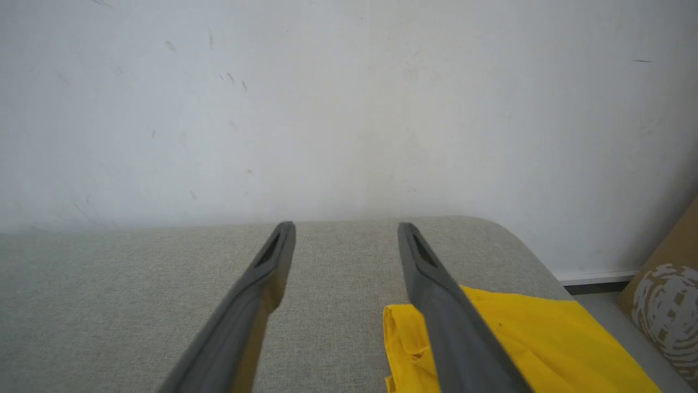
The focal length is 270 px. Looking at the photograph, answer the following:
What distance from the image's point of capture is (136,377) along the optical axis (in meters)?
0.22

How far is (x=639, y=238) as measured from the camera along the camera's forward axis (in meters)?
0.61

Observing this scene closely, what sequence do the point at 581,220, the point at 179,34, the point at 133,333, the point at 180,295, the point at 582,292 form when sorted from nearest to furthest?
the point at 133,333 < the point at 180,295 < the point at 179,34 < the point at 581,220 < the point at 582,292

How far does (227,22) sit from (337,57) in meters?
0.16

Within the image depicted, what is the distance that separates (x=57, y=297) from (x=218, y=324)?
0.39m

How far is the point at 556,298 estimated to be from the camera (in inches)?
12.09

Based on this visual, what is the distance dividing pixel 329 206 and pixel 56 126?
50.9 cm

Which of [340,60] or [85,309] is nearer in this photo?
[85,309]

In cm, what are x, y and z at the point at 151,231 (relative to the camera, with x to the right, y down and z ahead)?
(-31.6, 6.0, 42.8)

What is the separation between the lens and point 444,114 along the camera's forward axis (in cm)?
45.2

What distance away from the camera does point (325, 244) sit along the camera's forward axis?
38.0cm

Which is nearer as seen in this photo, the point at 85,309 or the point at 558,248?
the point at 85,309

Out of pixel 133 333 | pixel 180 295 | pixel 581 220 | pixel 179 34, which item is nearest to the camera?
pixel 133 333

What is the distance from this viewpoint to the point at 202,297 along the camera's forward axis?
29.1cm

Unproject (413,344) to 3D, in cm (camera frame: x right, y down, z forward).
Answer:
(5.5, 12.3, 22.0)

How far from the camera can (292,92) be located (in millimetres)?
430

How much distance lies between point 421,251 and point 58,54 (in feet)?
2.00

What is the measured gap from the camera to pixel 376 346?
0.24 m

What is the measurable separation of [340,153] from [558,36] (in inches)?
15.11

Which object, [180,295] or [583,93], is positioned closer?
[180,295]

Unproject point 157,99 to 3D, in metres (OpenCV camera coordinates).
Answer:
(-0.310, -0.155, 0.432)

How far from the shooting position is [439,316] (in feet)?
0.23

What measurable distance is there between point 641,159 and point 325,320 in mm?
676
